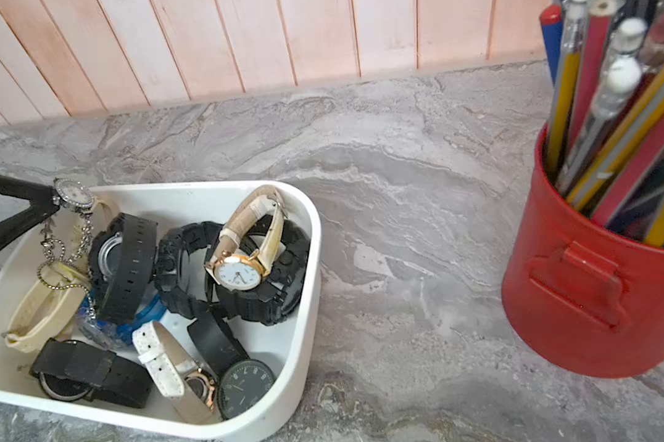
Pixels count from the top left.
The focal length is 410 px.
The longest visible dimension of the thin cream-strapped watch at (238, 271) is 0.08m.
Of the thin cream-strapped watch at (238, 271) and the red cup at (605, 299), the camera is farther from the thin cream-strapped watch.
In camera coordinates, the black watch at (123, 245) has a depth of 0.28m.
